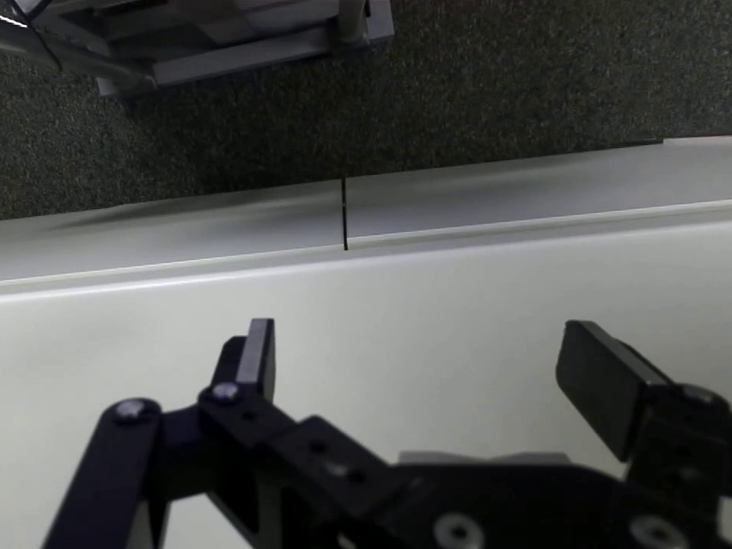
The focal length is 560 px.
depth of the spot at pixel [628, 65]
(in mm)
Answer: Roughly 1068 mm.
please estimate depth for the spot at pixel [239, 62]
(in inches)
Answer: Around 41.6 in.
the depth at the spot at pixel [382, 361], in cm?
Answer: Somewhere near 31.1 cm.
